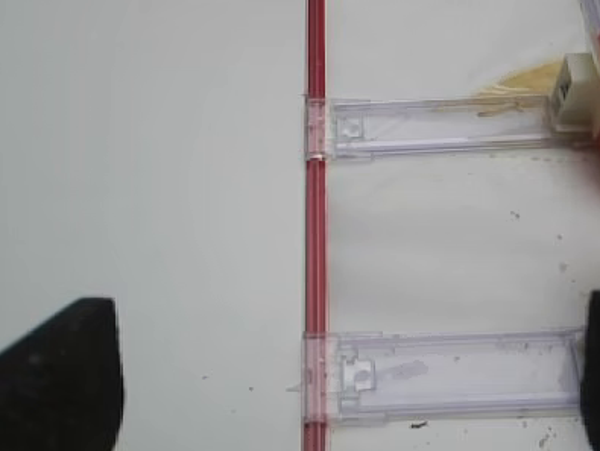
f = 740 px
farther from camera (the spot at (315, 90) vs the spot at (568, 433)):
the spot at (315, 90)
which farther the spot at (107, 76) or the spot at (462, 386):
the spot at (107, 76)
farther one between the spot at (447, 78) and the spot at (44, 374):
the spot at (447, 78)
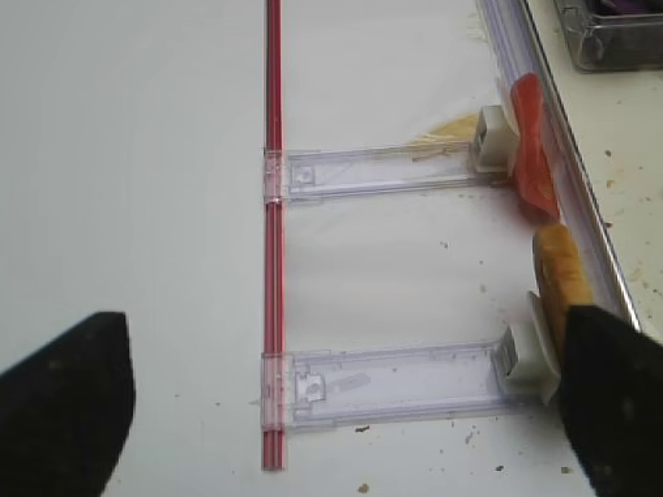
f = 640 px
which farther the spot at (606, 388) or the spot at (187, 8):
the spot at (187, 8)
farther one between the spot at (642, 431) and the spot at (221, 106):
the spot at (221, 106)
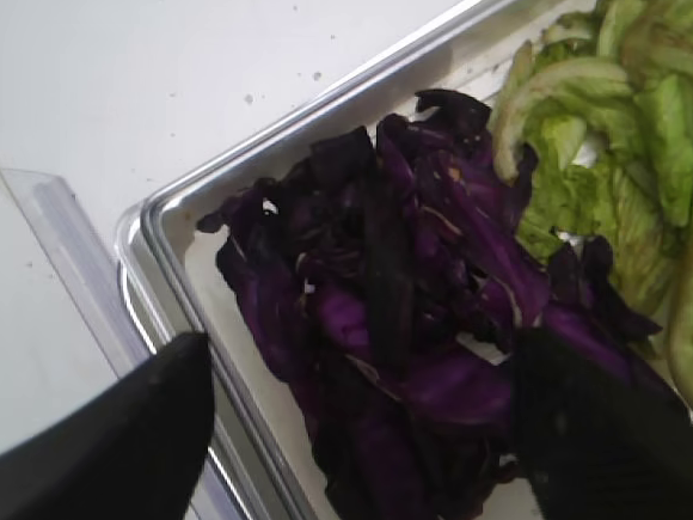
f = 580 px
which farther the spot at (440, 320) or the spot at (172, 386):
the spot at (440, 320)
